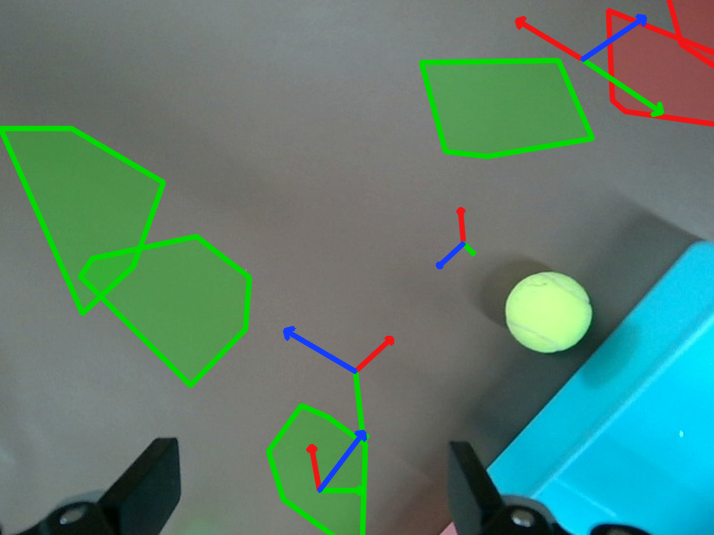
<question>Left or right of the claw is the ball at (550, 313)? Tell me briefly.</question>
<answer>Pretty sure it's right.</answer>
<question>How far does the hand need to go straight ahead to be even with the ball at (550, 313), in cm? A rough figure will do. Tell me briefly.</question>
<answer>Estimated 20 cm.</answer>
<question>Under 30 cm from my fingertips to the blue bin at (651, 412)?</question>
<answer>nope</answer>
